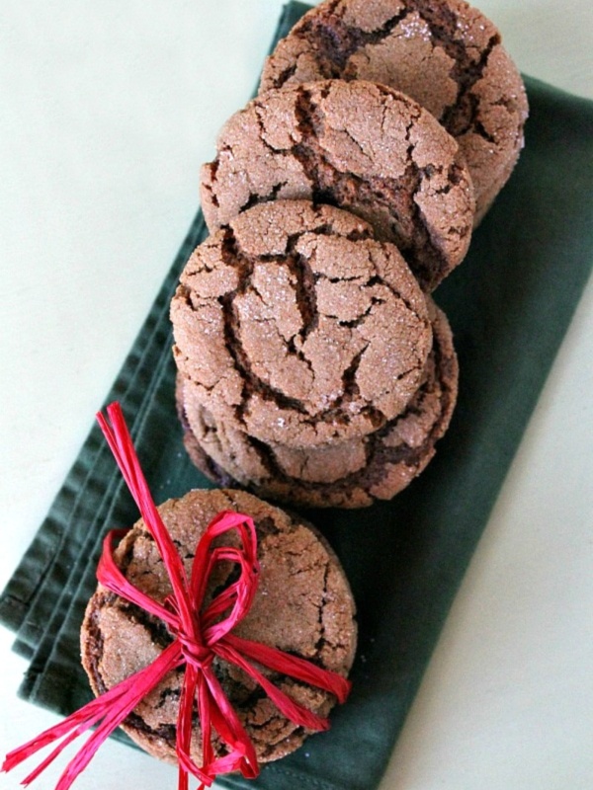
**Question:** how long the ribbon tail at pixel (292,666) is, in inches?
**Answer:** 1.5 inches

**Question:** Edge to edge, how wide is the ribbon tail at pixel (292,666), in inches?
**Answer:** 0.2 inches

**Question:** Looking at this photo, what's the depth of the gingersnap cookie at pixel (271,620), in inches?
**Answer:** 13.5 inches

